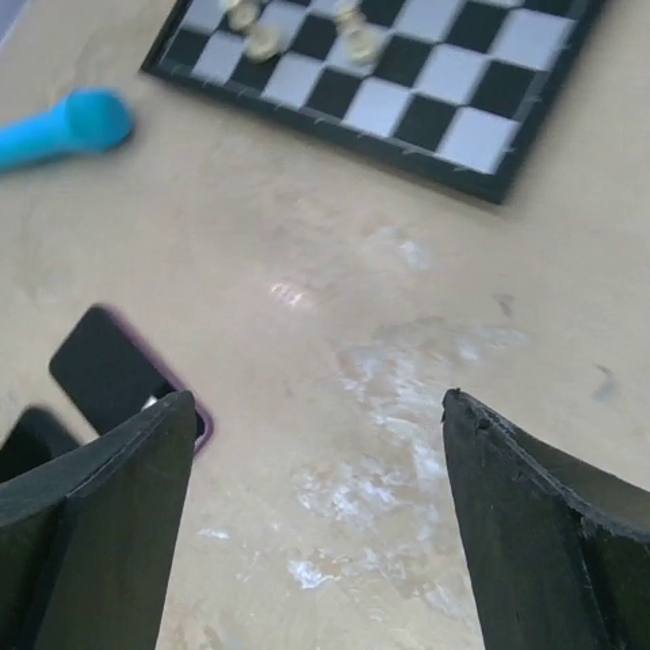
Estimate how much forward motion is left before the fingertips draw even with the phone located at (x=111, y=375). Report lengths in inches. 7.8
In the direction the gripper is pointing, how far off is the blue cylinder located at (x=87, y=122) (inches)? 13.7
The phone located at (x=111, y=375), relative to the gripper: left side or right side? left
Relative to the TCP, is the blue cylinder located at (x=87, y=122) off to the right? no
